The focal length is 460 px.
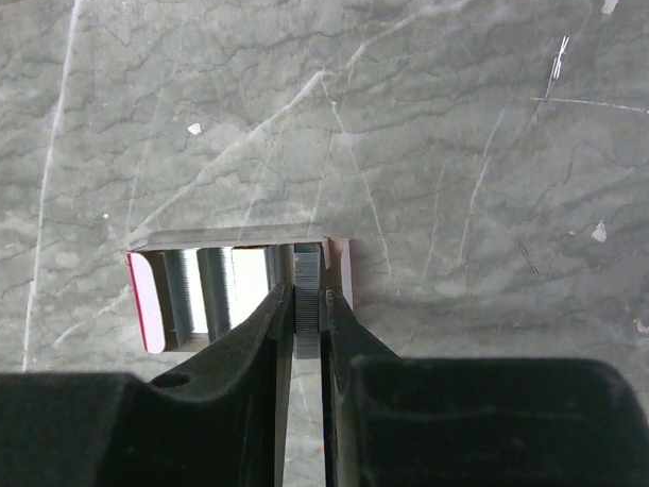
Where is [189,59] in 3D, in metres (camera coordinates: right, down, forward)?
(-0.043, -0.059, 0.147)

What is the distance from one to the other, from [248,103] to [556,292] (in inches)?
4.62

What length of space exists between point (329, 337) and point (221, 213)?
7.8cm

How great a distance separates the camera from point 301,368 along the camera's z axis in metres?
0.171

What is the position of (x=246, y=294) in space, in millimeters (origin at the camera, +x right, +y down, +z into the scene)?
(-26, 17, 157)

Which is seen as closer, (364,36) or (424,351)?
(364,36)

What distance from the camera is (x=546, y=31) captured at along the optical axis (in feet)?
0.425

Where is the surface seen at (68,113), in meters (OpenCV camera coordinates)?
(-0.089, -0.045, 0.159)

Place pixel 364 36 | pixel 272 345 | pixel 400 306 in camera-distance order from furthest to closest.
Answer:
pixel 400 306, pixel 364 36, pixel 272 345

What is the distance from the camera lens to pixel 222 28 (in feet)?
0.469

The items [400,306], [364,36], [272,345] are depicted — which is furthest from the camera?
[400,306]

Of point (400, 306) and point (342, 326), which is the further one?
point (400, 306)

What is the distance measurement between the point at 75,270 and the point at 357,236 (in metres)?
0.109

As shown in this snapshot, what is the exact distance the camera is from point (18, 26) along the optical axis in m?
0.153

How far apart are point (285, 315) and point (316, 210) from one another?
1.73 inches

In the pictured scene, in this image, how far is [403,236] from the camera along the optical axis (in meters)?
0.152

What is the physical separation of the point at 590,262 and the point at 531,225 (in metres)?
0.022

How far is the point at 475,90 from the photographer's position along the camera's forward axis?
0.137m

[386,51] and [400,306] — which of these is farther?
[400,306]

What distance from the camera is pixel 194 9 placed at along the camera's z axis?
143 mm

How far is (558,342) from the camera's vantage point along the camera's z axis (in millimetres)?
154

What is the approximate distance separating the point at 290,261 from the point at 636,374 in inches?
4.81

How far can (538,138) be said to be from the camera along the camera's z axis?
0.138 meters
